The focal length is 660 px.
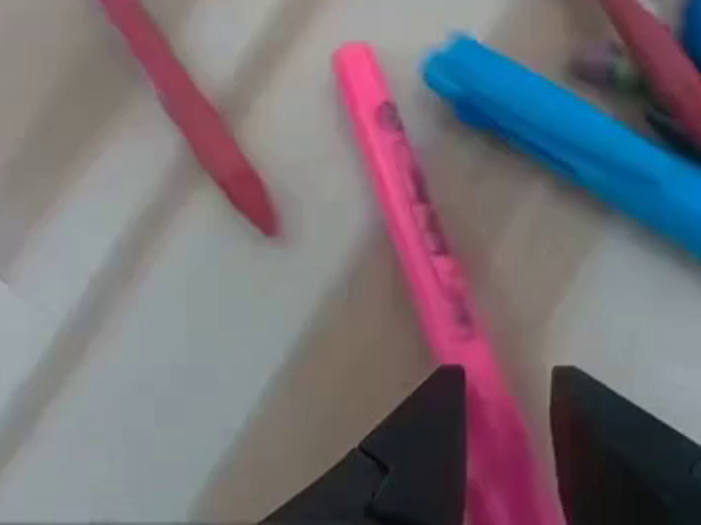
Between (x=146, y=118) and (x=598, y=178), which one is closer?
(x=598, y=178)

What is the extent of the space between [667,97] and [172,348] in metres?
0.105

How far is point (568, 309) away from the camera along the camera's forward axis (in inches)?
4.67

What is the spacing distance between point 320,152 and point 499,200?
0.125 feet

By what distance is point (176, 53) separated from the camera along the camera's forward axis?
0.150 metres

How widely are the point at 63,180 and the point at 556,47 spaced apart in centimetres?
10.7

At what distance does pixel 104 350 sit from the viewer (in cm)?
13.8

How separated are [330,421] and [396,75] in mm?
71

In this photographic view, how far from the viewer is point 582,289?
0.119 m

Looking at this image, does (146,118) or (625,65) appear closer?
(625,65)

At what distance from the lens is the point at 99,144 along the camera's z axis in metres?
0.149

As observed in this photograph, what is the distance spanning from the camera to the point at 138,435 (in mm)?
133

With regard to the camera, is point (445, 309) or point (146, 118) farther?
point (146, 118)

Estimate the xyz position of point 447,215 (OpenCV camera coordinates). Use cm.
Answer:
(1.9, -0.9, 12.8)

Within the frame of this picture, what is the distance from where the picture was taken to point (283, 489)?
124 millimetres

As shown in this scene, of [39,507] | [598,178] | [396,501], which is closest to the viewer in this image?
[396,501]

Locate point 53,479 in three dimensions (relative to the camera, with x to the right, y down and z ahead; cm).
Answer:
(-5.7, 4.2, 13.5)

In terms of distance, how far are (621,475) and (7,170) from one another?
0.139 meters

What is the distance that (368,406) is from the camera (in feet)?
0.405

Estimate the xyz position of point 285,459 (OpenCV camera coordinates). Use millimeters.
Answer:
(-12, 37, 125)

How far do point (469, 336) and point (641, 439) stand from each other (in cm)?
4.5

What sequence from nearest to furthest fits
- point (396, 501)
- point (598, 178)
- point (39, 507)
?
point (396, 501) < point (598, 178) < point (39, 507)

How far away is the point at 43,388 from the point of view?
140 mm
